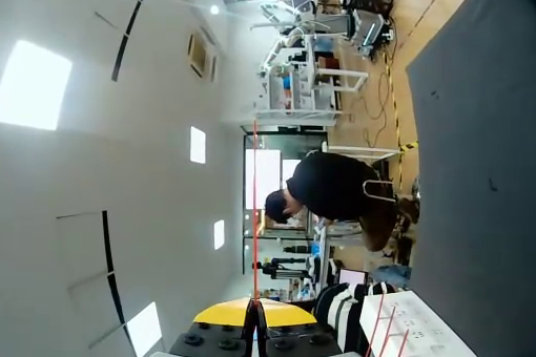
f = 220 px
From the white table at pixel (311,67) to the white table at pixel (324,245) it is 86.0 in.
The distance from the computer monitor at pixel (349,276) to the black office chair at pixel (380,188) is 22.9 in.
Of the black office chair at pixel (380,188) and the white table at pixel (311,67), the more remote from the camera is the white table.
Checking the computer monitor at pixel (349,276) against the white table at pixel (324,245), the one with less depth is the computer monitor.
